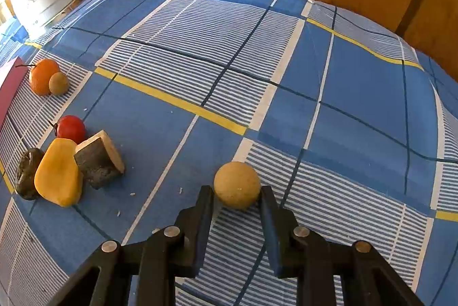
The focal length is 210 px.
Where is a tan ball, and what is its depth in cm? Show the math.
Pixel: (238, 184)
Edges: (214, 180), (260, 189)
Apparent size = √((260 − 214)² + (189 − 180)²) = 47 px
Actual size ≈ 2.6 cm
Depth = focal length × actual size / apparent size = 210 × 2.6 / 47 = 11.6 cm
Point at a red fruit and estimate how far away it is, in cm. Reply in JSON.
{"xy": [70, 126], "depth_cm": 12.3}
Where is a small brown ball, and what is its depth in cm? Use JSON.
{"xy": [59, 83], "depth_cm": 14.7}
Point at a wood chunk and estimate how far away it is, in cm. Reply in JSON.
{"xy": [98, 160], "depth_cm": 10.5}
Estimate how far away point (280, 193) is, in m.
0.12
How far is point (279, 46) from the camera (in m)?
0.18
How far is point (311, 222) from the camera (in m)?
0.12
